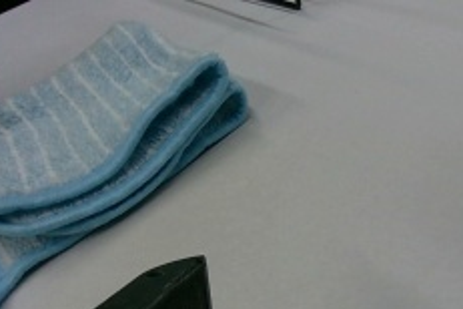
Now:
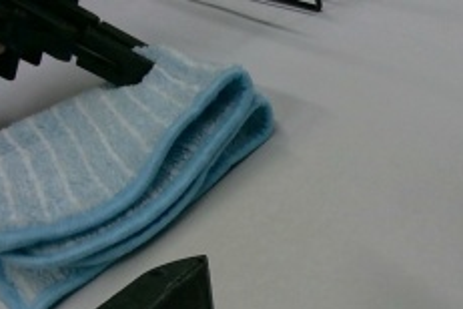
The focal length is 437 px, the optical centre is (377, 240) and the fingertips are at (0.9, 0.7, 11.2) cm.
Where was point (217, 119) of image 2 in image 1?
[193, 103]
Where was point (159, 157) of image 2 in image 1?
[135, 136]
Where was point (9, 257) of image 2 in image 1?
out of view
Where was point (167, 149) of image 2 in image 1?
[143, 129]
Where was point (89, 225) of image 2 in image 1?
[66, 197]
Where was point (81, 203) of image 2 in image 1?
[59, 177]
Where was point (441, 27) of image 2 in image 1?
[414, 25]
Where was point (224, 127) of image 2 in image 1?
[200, 111]
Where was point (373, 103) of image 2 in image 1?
[344, 93]
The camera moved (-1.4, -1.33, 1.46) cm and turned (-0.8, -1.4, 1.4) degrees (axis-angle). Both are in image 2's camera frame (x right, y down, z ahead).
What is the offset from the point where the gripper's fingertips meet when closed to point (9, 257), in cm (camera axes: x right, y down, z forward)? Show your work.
Same point in image 1: out of view, so can't triangulate
Depth ≈ 18.5 cm
Right of the camera ≈ -15.8 cm
Down from the camera ≈ 0.7 cm
From the fingertips = (right, down, depth) - fingertips = (-15.8, 0.7, 18.5) - (0.9, 0.7, 11.2) = (-16.7, 0.0, 7.3) cm
If I closed now, would that point be between the fingertips? no
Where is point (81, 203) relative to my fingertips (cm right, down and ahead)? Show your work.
Same point in image 1: (59, 177)
Lens distortion: small
Corrected for the turn = (59, 177) rotated by (0.8, 1.4, -1.4) degrees = (73, 179)
Parallax in y = 179 - 203 = -24 px
Pixels from centre = 179 - 240 = -61 px
Depth = (focal length * move down - pixels from centre * move ahead) / parallax = (437 * (-1.33) - (-61) * 1.46) / (-24) = (-581.21 - (-89.06)) / (-24) = -492.15 / (-24) = 20.5 cm
Right of the camera ≈ -14.1 cm
Down from the camera ≈ -1.7 cm
From the fingertips = (right, down, depth) - fingertips = (-14.1, -1.7, 20.5) - (0.9, 0.7, 11.2) = (-15.0, -2.4, 9.3) cm
If I closed now, would that point be between the fingertips? no
